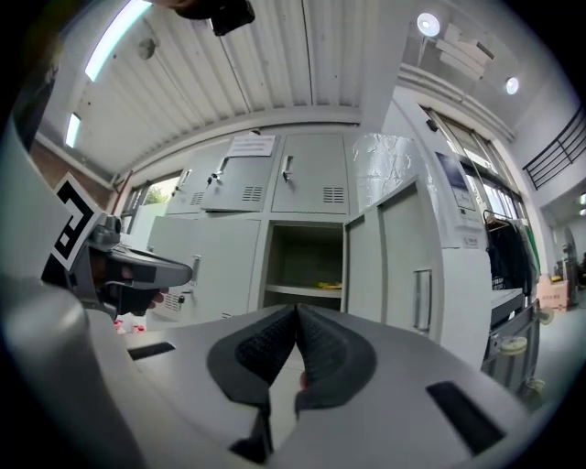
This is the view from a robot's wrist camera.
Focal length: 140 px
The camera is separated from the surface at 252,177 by 20 inches.
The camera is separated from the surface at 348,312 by 13 inches.
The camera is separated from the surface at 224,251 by 17 inches.
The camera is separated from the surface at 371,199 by 18 inches.
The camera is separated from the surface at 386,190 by 20 inches.
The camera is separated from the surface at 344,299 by 14 inches.
